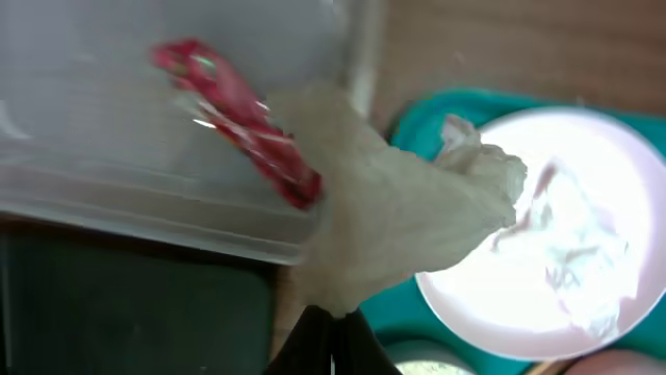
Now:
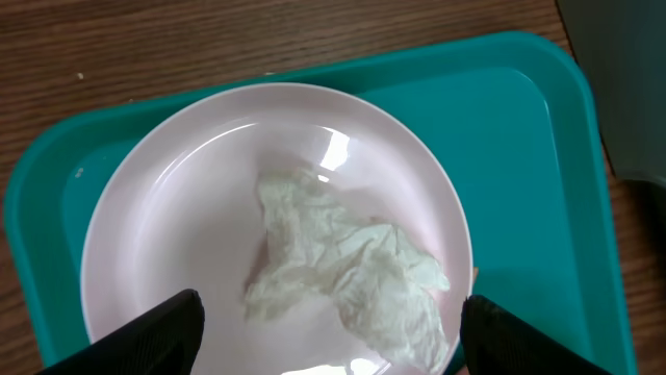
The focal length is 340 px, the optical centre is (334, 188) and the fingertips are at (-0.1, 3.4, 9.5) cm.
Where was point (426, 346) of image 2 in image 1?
[602, 324]
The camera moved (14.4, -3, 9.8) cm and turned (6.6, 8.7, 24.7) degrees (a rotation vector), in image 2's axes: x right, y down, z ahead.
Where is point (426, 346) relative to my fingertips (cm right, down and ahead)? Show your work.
In image 1: (602, 324)
Lens distortion: small
Without the rotation = (602, 324) rotated by (-6.6, -8.7, -24.7) degrees = (571, 245)
Disparity in x = 571 - 426 = 145 px
Pixels from centre = 571 - 334 = 237 px
Depth = (focal length · move right - pixels from centre · move ahead) / disparity = (340 · 14.4 - 237 · 9.8) / 145 = (4896 - 2322.6) / 145 = 2573.4 / 145 = 17.7 cm
Right of the camera ≈ 4.9 cm
Down from the camera ≈ 8.4 cm
From the fingertips = (right, down, depth) - fingertips = (4.9, 8.4, 17.7) - (-0.1, 3.4, 9.5) = (5.0, 5.0, 8.2) cm
Would closing now pinch that exact spot? no
